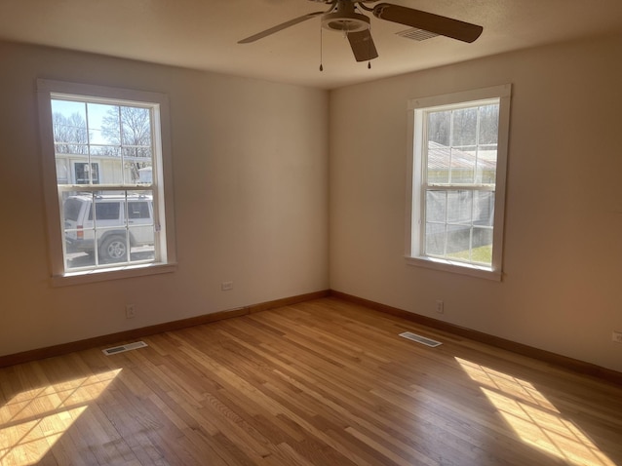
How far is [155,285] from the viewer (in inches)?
163

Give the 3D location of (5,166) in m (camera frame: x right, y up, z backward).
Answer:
(-2.30, 0.50, -3.35)

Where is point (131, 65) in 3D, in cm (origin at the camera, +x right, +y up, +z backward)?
(-156, 145, -386)

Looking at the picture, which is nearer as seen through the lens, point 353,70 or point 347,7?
point 347,7

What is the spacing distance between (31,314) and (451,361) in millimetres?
3366

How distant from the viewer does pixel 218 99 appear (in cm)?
438

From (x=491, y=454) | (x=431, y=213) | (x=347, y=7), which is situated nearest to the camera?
(x=347, y=7)

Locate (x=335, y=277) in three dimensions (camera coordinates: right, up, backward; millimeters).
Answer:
(304, -543, -5453)

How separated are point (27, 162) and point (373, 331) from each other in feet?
10.7

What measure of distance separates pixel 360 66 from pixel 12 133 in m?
2.89

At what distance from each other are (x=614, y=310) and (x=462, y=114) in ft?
6.60

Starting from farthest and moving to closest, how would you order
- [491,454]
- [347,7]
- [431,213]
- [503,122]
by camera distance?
[431,213]
[503,122]
[491,454]
[347,7]

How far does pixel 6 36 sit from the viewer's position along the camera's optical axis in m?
3.14

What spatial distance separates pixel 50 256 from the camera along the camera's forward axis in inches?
141

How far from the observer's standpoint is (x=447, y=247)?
4.30 m

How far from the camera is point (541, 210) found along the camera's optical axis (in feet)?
11.5

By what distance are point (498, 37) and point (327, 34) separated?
47.8 inches

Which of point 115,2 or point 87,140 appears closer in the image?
point 115,2

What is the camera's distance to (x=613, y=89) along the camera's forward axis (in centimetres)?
307

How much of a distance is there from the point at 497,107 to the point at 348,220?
79.9 inches

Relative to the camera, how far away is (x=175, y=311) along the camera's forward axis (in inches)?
170

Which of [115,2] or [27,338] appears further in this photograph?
[27,338]

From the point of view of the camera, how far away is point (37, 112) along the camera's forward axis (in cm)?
344
